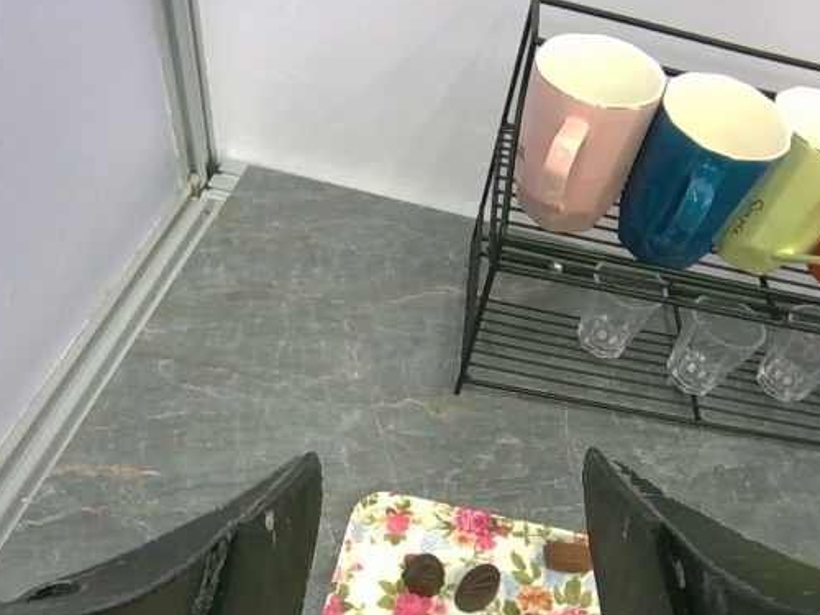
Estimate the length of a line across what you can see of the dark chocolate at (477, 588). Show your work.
Physical size ≈ 3.6 cm
Edge pixels: (458, 608), (497, 569)
Size in the image = √((497 − 458)² + (608 − 569)²) = 55 px
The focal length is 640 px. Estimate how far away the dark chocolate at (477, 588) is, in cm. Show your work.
Depth = focal length × physical size ÷ size in the image = 640 × 3.6 ÷ 55 = 41.9 cm
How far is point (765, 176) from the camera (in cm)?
38.5
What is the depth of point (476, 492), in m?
0.489
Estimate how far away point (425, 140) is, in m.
0.655
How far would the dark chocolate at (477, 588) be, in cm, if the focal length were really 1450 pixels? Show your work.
Depth = focal length × physical size ÷ size in the image = 1450 × 3.6 ÷ 55 = 94.9 cm
